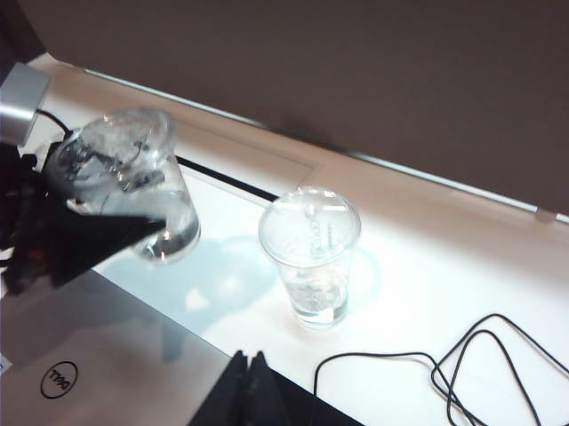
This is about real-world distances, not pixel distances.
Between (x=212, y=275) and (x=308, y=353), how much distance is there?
166 mm

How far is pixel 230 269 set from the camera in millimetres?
537

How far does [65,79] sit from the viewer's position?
993mm

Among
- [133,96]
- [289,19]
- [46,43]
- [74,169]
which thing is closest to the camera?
[74,169]

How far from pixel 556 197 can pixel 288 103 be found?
1.272 ft

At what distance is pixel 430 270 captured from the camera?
1.632 ft

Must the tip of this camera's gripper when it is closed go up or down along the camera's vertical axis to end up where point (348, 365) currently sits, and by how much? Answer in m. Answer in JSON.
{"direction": "down", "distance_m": 0.127}

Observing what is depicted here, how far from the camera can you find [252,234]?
0.574 m

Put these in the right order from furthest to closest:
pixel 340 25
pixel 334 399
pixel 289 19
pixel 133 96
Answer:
pixel 133 96
pixel 289 19
pixel 340 25
pixel 334 399

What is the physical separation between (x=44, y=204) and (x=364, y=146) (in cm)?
44.5

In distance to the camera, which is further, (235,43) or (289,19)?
(235,43)

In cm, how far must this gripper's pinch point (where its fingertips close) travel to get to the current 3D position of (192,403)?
35.7

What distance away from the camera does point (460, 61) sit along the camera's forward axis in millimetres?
434

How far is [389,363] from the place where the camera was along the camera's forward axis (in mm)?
428

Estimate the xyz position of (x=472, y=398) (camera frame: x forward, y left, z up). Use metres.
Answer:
(0.394, -0.178, -0.182)

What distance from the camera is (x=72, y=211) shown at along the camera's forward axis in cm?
28.5

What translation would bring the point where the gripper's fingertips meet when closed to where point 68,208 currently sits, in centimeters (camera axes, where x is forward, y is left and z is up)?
(19.0, 14.7, 4.0)

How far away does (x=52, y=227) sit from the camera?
0.914 feet

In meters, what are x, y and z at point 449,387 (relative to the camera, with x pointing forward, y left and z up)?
(0.401, -0.158, -0.174)

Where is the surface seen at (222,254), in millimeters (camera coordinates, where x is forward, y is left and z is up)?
(556, 92, -59)

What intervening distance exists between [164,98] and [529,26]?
0.699 m

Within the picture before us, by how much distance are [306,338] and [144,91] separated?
0.691 metres

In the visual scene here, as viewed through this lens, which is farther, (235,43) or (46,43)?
(46,43)

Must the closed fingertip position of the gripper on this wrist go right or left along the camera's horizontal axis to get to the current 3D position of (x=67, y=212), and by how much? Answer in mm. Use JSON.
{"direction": "left", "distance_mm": 146}

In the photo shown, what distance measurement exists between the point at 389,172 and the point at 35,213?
0.482 meters

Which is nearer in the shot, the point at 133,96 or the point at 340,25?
the point at 340,25

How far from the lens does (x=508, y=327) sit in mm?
437
